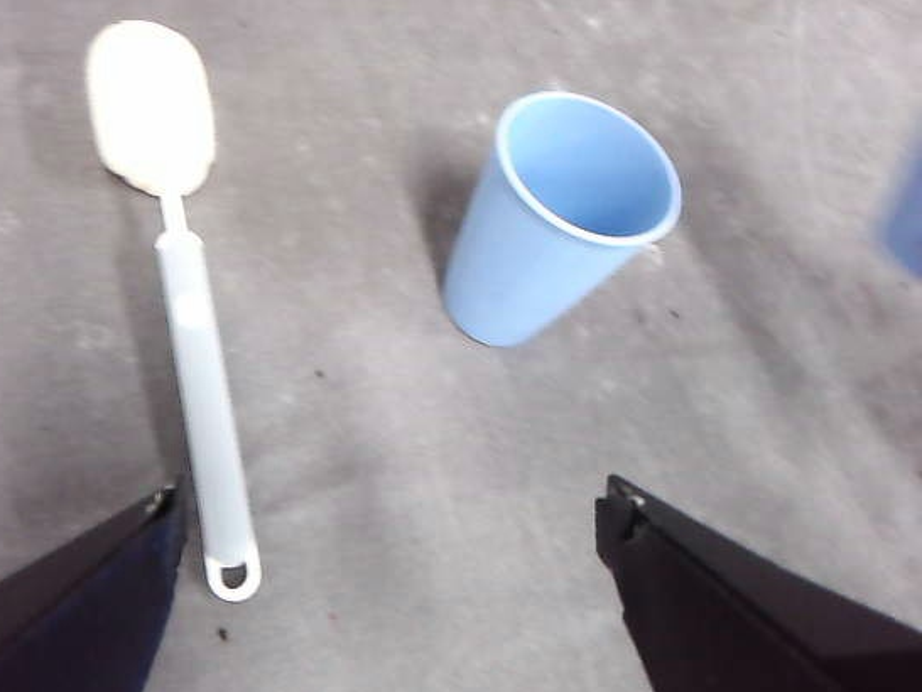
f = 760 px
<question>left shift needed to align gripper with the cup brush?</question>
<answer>Yes</answer>
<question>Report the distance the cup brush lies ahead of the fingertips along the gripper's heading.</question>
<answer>About 20.0 cm along the axis.</answer>
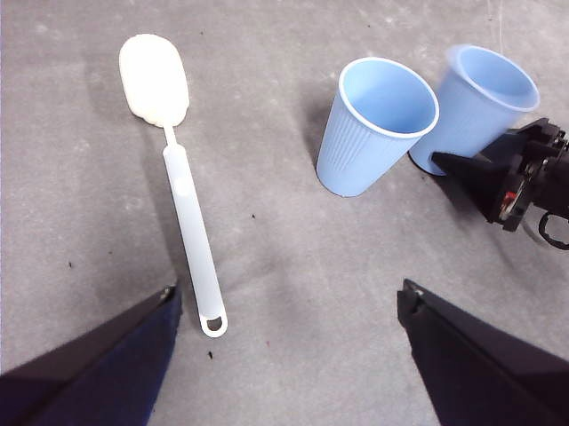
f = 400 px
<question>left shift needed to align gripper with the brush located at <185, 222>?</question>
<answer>Yes</answer>
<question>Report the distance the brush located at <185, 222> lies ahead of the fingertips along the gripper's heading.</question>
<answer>About 18.6 cm along the axis.</answer>
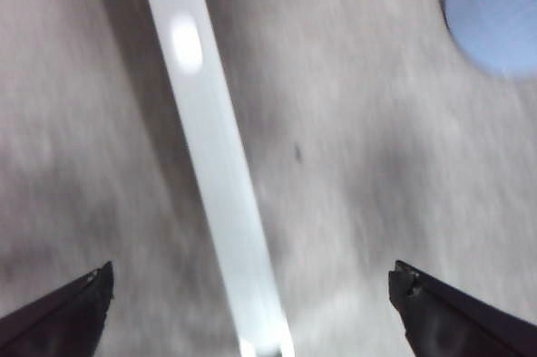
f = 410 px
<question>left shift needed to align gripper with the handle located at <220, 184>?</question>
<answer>Yes</answer>
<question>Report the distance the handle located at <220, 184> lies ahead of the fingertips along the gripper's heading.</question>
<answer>About 2.3 cm along the axis.</answer>
